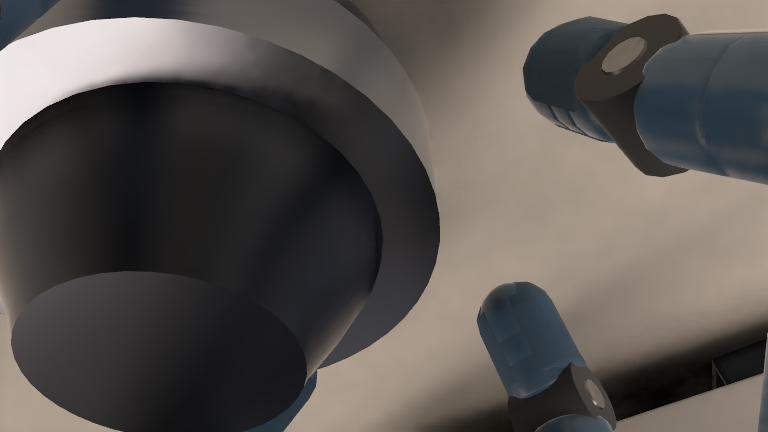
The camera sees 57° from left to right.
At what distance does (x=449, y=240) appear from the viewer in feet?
0.819

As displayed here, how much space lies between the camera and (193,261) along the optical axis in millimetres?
114

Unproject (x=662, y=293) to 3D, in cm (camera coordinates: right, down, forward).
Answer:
(11.9, 3.3, 30.4)

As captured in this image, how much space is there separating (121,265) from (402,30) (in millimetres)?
104

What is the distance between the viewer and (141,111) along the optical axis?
4.74 inches

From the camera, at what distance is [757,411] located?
0.307m

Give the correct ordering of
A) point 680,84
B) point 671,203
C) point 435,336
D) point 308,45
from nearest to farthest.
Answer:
point 680,84
point 308,45
point 671,203
point 435,336

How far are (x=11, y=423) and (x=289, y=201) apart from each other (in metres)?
0.209

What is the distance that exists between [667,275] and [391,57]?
0.642 feet

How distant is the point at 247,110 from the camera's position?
4.91 inches

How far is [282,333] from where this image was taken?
0.123m

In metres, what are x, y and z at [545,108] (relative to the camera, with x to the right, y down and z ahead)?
(0.032, -0.021, 0.141)

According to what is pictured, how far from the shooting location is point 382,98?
0.434ft

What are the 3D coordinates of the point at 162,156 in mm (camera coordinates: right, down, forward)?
(-37, -10, 118)

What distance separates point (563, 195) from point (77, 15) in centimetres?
17.3

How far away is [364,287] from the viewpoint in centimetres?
14.7

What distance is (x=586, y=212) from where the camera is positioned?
25.5 centimetres

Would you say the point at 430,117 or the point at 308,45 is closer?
the point at 308,45

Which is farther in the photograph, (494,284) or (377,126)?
(494,284)

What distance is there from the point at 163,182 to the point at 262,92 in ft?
0.078

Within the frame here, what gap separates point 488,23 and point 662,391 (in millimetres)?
259

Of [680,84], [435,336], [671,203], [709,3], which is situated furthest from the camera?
[435,336]

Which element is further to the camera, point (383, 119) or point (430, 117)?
point (430, 117)
